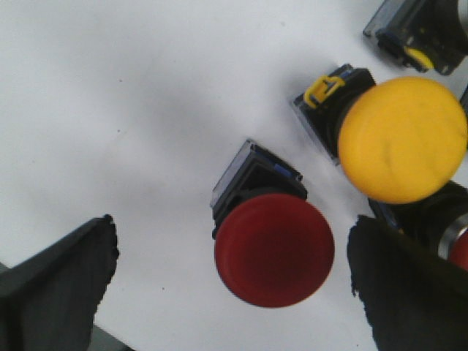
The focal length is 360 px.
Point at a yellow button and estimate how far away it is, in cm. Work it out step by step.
Location: (404, 138)
Edge pixels: (356, 186), (451, 92)
Size in the image = sqrt((451 - 356)^2 + (186 - 92)^2) = 134 px
Actual size ≈ 3.9 cm
Depth = focal length * actual size / size in the image = 360 * 3.9 / 134 = 10.5 cm
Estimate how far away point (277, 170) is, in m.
0.16
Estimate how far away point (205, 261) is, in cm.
19.5
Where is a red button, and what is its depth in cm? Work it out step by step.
Location: (275, 248)
Edge pixels: (215, 250), (333, 250)
Size in the image = 333 - 215 = 118 px
Actual size ≈ 3.8 cm
Depth = focal length * actual size / size in the image = 360 * 3.8 / 118 = 11.6 cm
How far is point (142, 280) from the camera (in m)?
0.20
